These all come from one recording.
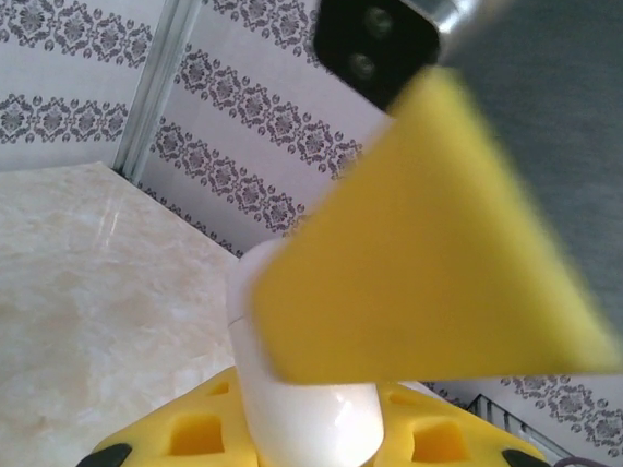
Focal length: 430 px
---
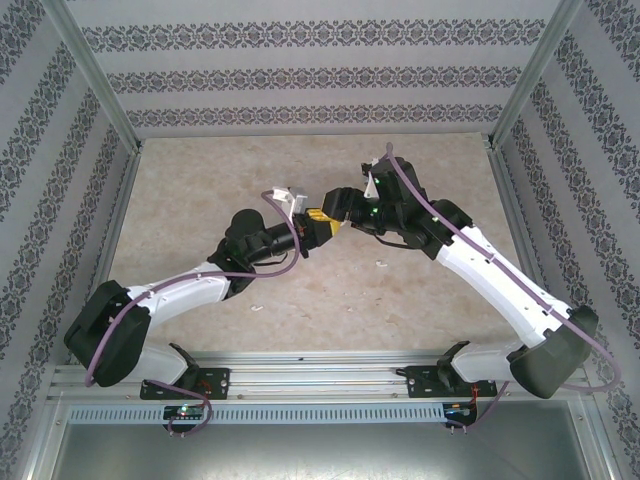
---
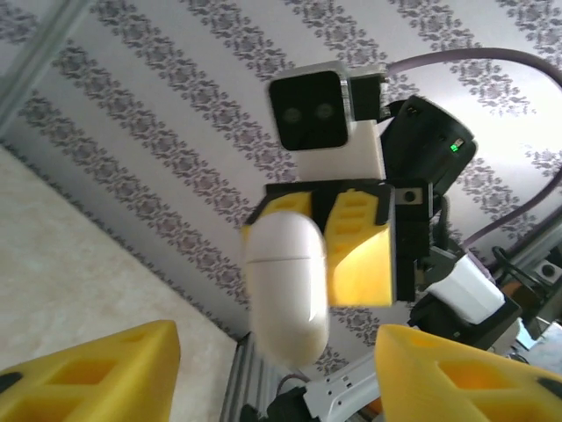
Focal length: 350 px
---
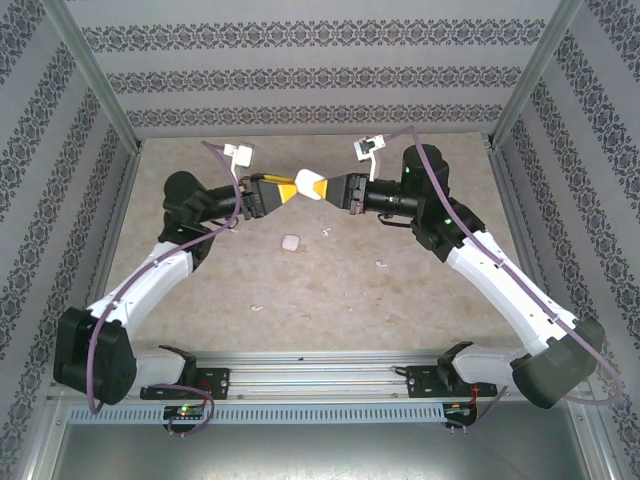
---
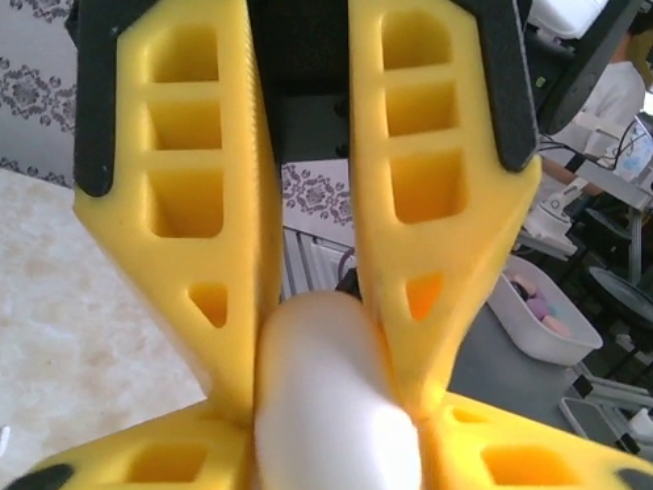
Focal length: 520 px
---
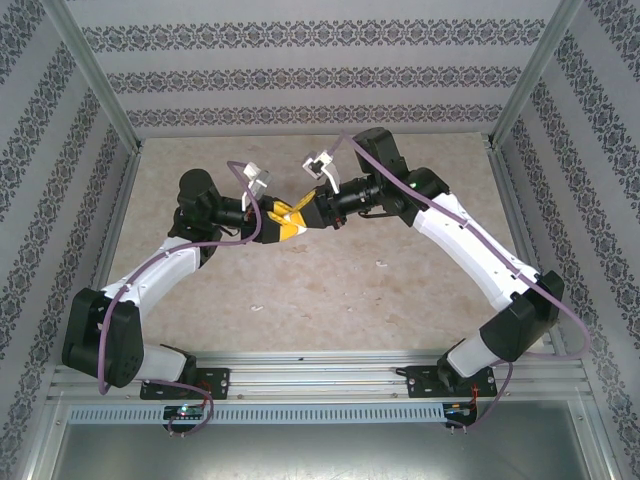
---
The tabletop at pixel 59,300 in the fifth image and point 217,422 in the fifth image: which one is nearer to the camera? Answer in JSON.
{"value": "point 217,422 in the fifth image"}
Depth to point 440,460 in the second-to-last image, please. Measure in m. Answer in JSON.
{"value_m": 0.065}
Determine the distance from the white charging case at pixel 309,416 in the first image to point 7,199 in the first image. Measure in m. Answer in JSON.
{"value_m": 0.611}
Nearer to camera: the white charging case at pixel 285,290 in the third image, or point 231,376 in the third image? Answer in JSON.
{"value": "white charging case at pixel 285,290 in the third image"}
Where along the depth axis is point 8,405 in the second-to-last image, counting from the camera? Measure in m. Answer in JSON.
{"value_m": 0.401}
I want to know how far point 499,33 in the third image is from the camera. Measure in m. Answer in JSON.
{"value_m": 0.644}
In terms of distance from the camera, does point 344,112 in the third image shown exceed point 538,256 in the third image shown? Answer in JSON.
{"value": false}
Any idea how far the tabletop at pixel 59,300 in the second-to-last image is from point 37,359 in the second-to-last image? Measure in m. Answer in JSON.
{"value_m": 0.078}
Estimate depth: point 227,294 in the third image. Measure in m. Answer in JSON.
{"value_m": 0.813}
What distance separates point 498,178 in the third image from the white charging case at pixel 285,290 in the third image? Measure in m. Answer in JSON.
{"value_m": 0.780}
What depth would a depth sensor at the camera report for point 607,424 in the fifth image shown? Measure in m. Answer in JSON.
{"value_m": 0.771}
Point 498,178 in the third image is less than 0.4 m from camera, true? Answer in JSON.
{"value": false}
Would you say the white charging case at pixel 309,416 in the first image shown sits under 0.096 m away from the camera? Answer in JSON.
{"value": true}
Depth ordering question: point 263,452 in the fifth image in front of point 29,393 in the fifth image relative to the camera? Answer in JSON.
{"value": true}
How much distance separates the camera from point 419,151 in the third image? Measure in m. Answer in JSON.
{"value_m": 0.247}
